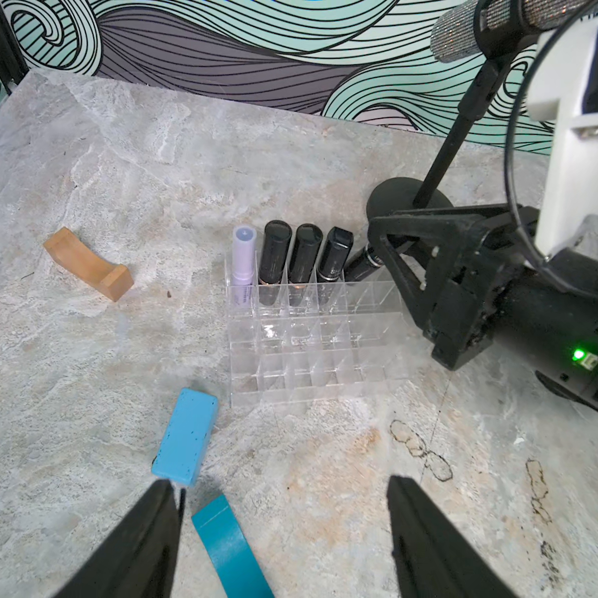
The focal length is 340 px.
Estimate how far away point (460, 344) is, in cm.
18.1
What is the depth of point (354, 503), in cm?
25.7
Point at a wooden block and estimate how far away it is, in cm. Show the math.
Position in the image: (108, 277)
Endpoints: (50, 237), (128, 289)
Size in the image = sqrt((128 - 50)^2 + (289 - 237)^2) = 94 px
Physical size ≈ 8.3 cm
Depth = focal length * physical size / size in the image = 340 * 8.3 / 94 = 30.0 cm
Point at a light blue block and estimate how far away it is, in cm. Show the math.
Position in the image: (178, 462)
Endpoints: (166, 429), (208, 444)
Size in the image = sqrt((208 - 166)^2 + (444 - 429)^2) = 45 px
Physical size ≈ 3.1 cm
Depth = focal length * physical size / size in the image = 340 * 3.1 / 45 = 23.4 cm
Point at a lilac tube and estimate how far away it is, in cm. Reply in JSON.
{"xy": [247, 260], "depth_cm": 26.6}
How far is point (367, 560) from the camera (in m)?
0.240
